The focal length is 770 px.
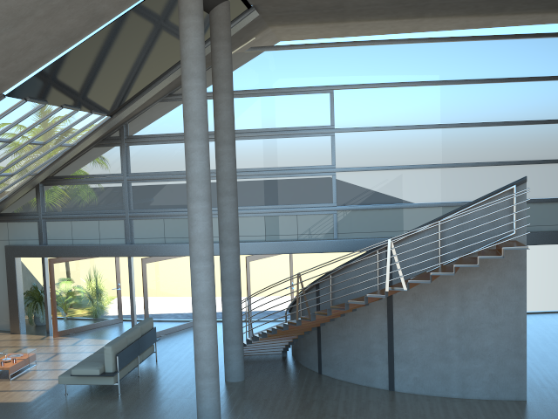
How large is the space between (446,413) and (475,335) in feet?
4.66

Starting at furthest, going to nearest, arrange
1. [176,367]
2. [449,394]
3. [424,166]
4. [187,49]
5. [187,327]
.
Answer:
1. [187,327]
2. [424,166]
3. [176,367]
4. [449,394]
5. [187,49]

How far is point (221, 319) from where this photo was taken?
808 inches

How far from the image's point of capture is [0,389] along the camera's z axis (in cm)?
1415

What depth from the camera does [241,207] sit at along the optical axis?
59.5 ft

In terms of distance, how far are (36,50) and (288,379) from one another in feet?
24.0

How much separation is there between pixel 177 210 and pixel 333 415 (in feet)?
25.3

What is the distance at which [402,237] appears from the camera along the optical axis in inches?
464

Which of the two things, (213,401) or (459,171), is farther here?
(459,171)

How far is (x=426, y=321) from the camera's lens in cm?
1302

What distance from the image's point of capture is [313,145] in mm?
17939

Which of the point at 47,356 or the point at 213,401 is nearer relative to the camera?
the point at 213,401

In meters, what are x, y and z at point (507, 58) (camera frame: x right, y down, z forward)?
(5.15, -3.40, 17.95)

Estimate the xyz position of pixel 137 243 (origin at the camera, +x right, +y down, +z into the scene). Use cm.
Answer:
(-340, 83, 1842)

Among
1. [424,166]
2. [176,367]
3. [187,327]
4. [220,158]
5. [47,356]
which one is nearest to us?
[220,158]

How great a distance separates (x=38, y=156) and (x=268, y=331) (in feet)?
21.9

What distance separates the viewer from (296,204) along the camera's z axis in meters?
18.0

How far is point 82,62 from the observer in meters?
12.7

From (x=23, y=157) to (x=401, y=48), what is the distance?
8663 mm

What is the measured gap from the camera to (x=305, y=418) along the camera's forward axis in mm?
12022

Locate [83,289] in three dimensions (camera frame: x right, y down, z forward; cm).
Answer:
(-502, 204, 1953)

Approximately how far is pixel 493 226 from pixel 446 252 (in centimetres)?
84

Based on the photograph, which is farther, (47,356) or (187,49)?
(47,356)
